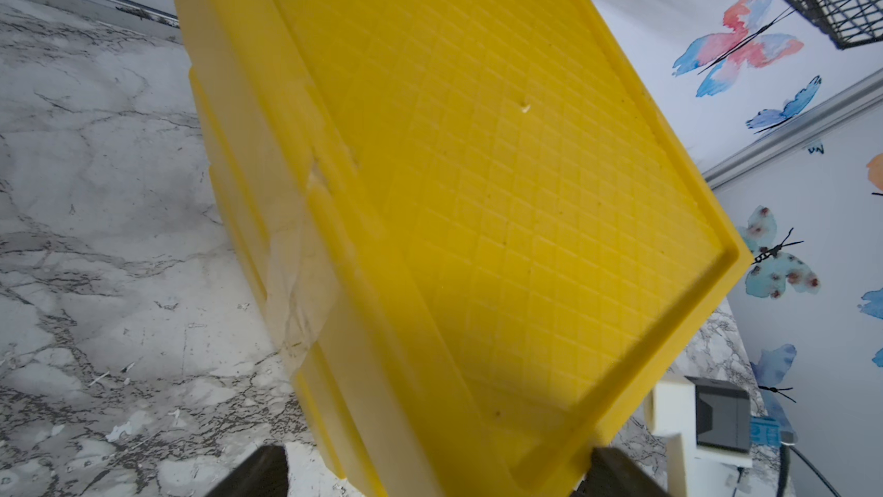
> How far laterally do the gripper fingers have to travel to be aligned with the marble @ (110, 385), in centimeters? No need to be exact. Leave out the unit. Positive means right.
-21
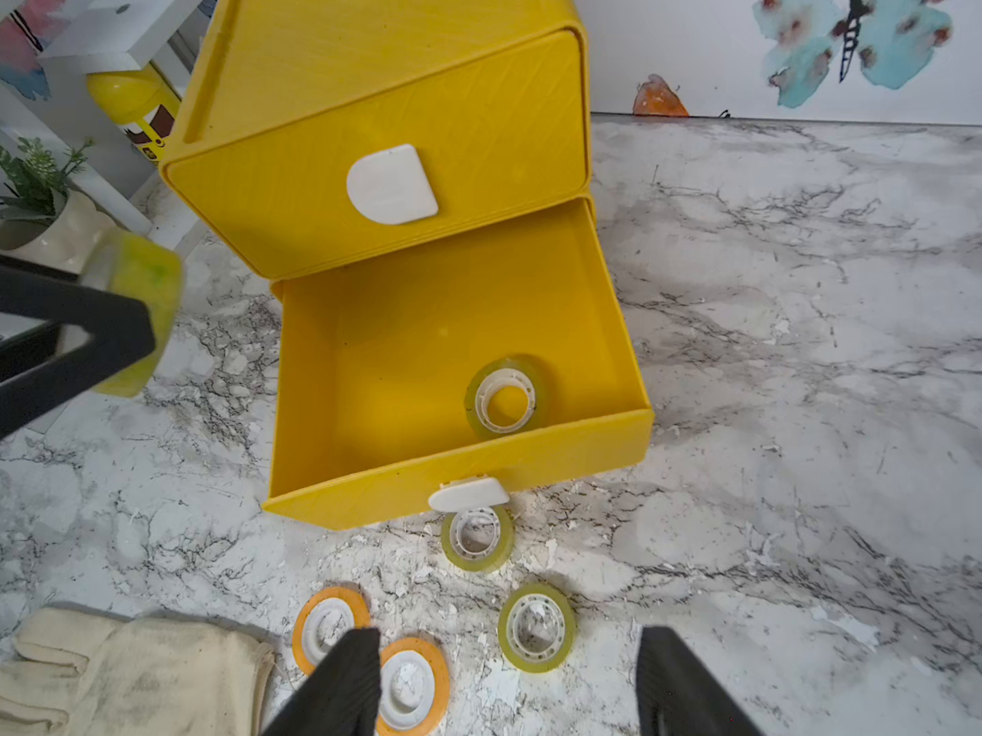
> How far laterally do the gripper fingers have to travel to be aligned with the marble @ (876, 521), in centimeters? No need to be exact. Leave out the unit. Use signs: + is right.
23
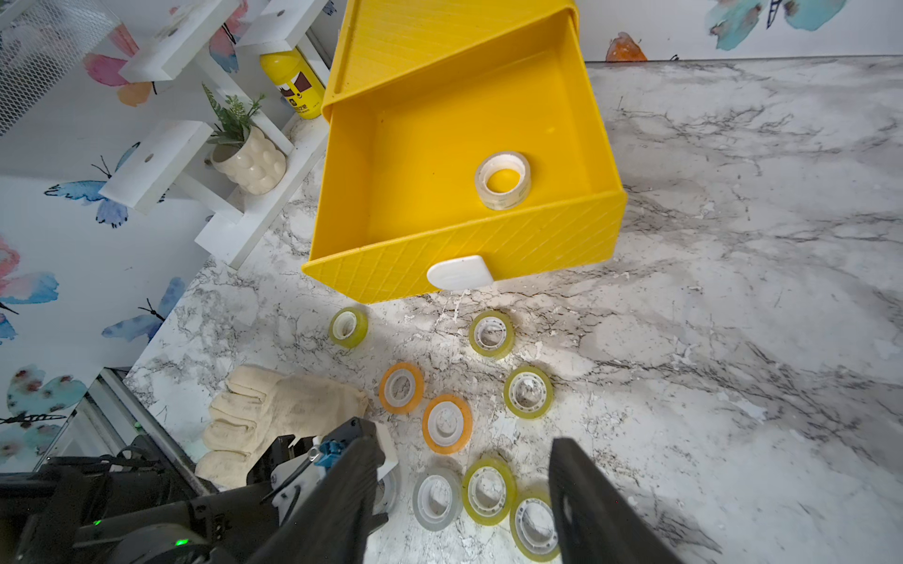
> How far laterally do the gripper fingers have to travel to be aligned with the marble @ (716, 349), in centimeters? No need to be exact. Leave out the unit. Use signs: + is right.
23
